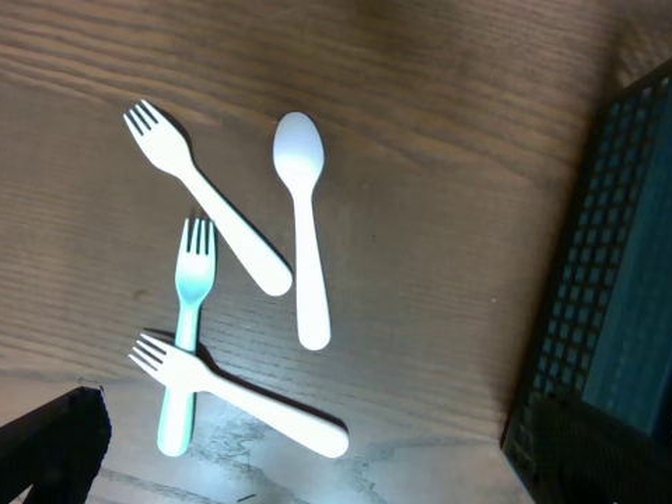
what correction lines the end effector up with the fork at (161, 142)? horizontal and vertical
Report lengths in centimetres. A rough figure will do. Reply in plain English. You'd go 10cm left and 1cm up.
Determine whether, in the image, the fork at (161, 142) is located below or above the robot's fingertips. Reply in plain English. In the image, the fork at (161, 142) is above the robot's fingertips.
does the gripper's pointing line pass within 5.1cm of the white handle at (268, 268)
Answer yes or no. No
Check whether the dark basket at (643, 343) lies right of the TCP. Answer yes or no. Yes
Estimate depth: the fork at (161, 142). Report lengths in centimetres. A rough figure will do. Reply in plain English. It's about 30cm away.
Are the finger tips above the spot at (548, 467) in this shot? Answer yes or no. Yes.
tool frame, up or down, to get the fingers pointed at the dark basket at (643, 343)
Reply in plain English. Shift down.
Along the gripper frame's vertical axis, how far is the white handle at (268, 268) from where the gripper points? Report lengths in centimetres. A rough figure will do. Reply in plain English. It's 7cm down.
